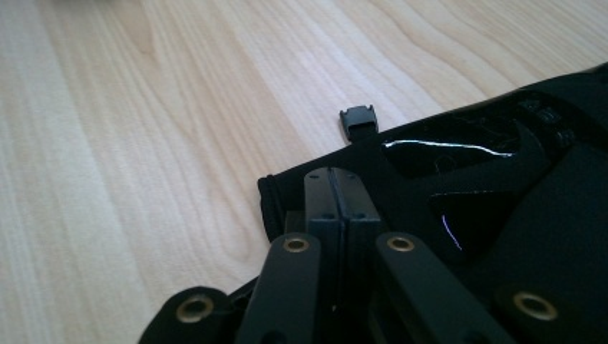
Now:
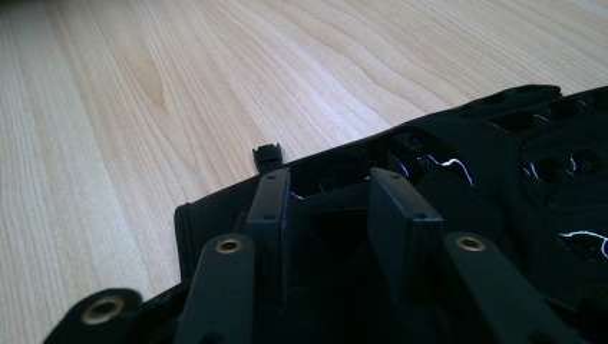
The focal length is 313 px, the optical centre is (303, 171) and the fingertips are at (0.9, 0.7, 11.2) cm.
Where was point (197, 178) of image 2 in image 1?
[195, 149]
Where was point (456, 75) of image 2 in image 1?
[510, 36]
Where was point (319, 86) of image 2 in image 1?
[342, 42]
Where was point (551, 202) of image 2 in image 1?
out of view
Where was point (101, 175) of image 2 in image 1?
[78, 140]
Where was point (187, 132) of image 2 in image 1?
[182, 91]
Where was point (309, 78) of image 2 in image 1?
[330, 31]
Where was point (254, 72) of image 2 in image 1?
[264, 20]
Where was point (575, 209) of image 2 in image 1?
out of view
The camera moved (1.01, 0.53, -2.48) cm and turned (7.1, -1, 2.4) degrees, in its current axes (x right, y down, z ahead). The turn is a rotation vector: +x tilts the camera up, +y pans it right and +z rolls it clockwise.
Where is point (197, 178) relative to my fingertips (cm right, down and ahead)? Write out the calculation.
Same point in image 1: (195, 149)
Lens distortion: small
Corrected for the turn = (195, 149) rotated by (-7.1, 1, -2.4) degrees = (201, 192)
Parallax in y = 192 - 178 = 14 px
Pixels from centre = 192 - 171 = 21 px
Depth = (focal length · move down - pixels from centre · move ahead) / parallax = (313 · 0.53 - 21 · (-2.48)) / 14 = (165.89 - (-52.08)) / 14 = 217.97 / 14 = 15.6 cm
Right of the camera = (x - centre x) · depth / focal length = (197 - 303) · 15.6 / 313 = -5.3 cm
Down from the camera = (y - centre y) · depth / focal length = (178 - 171) · 15.6 / 313 = 0.3 cm
Offset = (right, down, depth) - fingertips = (-5.3, 0.3, 15.6) - (0.9, 0.7, 11.2) = (-6.2, -0.4, 4.4) cm
Is that point where the fingertips would close? no
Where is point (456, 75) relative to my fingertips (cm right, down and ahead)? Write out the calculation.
Same point in image 1: (510, 36)
Lens distortion: small
Corrected for the turn = (510, 36) rotated by (-7.1, 1, -2.4) degrees = (503, 70)
Parallax in x = 503 - 456 = 47 px
Pixels from centre = 503 - 303 = 200 px
Depth = (focal length · move right - pixels from centre · move ahead) / parallax = (313 · 1.01 - 200 · (-2.48)) / 47 = (316.13 - (-496)) / 47 = 812.13 / 47 = 17.3 cm
Right of the camera = (x - centre x) · depth / focal length = (456 - 303) · 17.3 / 313 = 8.5 cm
Down from the camera = (y - centre y) · depth / focal length = (75 - 171) · 17.3 / 313 = -5.3 cm
Offset = (right, down, depth) - fingertips = (8.5, -5.3, 17.3) - (0.9, 0.7, 11.2) = (7.6, -6.0, 6.1) cm
Is that point where the fingertips would close? no
